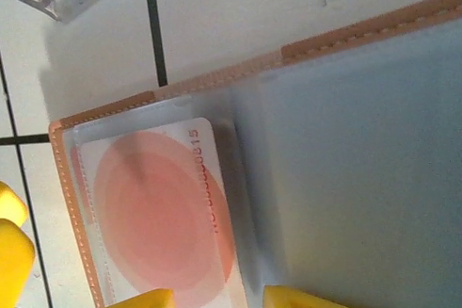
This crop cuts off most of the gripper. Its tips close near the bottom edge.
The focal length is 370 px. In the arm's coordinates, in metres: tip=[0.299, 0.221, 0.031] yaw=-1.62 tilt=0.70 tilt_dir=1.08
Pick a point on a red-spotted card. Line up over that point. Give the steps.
Red-spotted card: at (163, 222)
Spot straight below the gripper: (236, 293)
Error right in the picture: about -0.023 m
Error up in the picture: about 0.016 m
Picture right, in the arm's axes = (cos(yaw), sin(yaw)) = (cos(-1.62), sin(-1.62)) = (-0.049, -0.999)
Picture up, in the arm's axes = (-sin(yaw), cos(yaw)) = (0.999, -0.049)
Move = error right * picture right + error up * picture up = -0.023 * (-0.049, -0.999) + 0.016 * (0.999, -0.049) = (0.017, 0.022) m
New position = tip + move = (0.299, 0.221) + (0.017, 0.022) = (0.316, 0.243) m
Distance to move = sqrt(0.017^2 + 0.022^2) = 0.028 m
Lined up already (within 0.02 m)? 0.028 >= 0.02, so no
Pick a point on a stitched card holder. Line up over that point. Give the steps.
Stitched card holder: at (360, 156)
Spot straight below the gripper: (236, 293)
Error right in the picture: about 0.028 m
Error up in the picture: about 0.037 m
Picture right, in the arm's axes = (cos(yaw), sin(yaw)) = (cos(-1.62), sin(-1.62)) = (-0.049, -0.999)
Picture up, in the arm's axes = (-sin(yaw), cos(yaw)) = (0.999, -0.049)
Move = error right * picture right + error up * picture up = 0.028 * (-0.049, -0.999) + 0.037 * (0.999, -0.049) = (0.036, -0.030) m
New position = tip + move = (0.299, 0.221) + (0.036, -0.030) = (0.335, 0.191) m
Distance to move = sqrt(0.036^2 + (-0.030)^2) = 0.047 m
Lined up already (within 0.02 m)? 0.047 >= 0.02, so no
